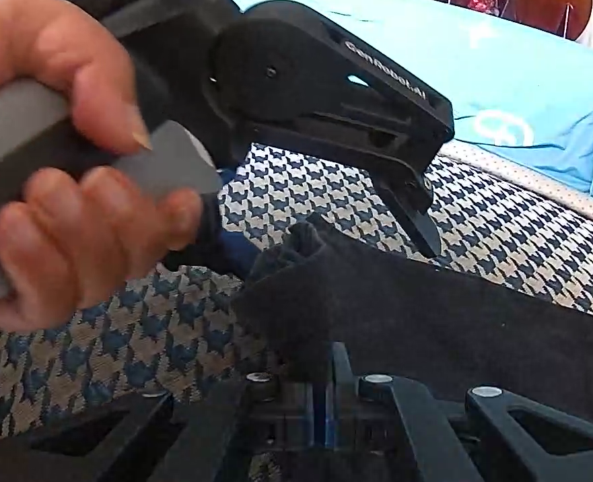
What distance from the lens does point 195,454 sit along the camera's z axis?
6.7cm

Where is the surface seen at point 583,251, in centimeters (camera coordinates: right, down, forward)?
(22.2, 0.9, 34.5)

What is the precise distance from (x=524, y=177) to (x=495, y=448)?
0.450 meters

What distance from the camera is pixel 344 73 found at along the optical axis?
148mm

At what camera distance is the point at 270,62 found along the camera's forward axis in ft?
0.497

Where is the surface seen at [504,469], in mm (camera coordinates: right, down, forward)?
(31, 35, 65)

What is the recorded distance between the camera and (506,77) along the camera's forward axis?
0.489 metres

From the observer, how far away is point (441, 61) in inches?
21.13

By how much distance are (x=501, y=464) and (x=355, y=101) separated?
120mm

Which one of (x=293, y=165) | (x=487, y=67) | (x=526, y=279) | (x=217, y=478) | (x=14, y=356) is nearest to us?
(x=217, y=478)

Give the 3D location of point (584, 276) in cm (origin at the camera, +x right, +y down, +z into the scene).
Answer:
(20.2, 2.5, 31.1)

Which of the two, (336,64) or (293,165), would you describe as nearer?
(336,64)

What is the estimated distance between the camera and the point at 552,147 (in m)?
0.457

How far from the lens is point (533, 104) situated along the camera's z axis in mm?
469

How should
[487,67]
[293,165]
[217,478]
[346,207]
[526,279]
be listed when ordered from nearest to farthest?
[217,478] < [526,279] < [346,207] < [293,165] < [487,67]

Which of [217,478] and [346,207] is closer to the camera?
[217,478]

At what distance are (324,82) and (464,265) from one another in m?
0.188

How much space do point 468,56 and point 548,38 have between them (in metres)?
0.096

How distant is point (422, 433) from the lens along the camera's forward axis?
0.236 ft

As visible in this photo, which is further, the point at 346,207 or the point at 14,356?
the point at 346,207

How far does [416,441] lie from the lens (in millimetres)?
69

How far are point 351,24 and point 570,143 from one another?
1.065 ft

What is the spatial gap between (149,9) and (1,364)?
14.8 centimetres
